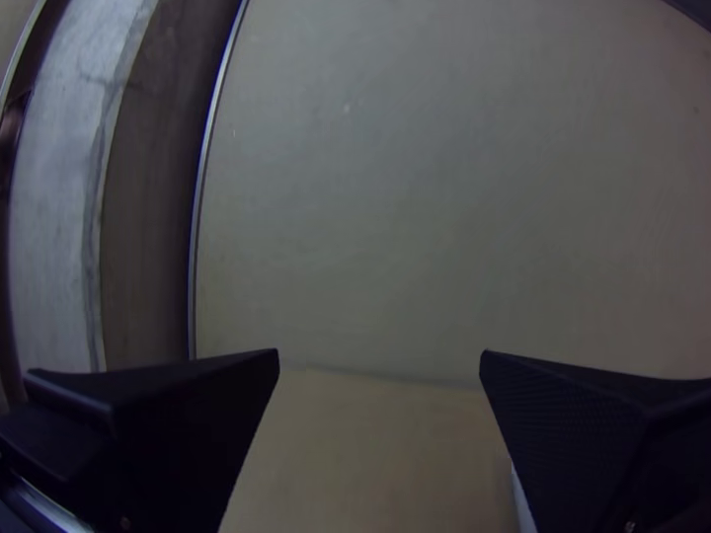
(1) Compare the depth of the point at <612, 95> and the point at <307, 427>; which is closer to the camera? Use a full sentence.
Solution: Of the point at <612, 95> and the point at <307, 427>, the camera is closer to the point at <307, 427>.
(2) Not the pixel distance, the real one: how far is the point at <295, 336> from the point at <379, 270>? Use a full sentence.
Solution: Taking depth into account, the point at <295, 336> and the point at <379, 270> are 19.2cm apart.
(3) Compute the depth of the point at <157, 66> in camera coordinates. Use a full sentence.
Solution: In this image, the depth of the point at <157, 66> is roughly 45.5cm.
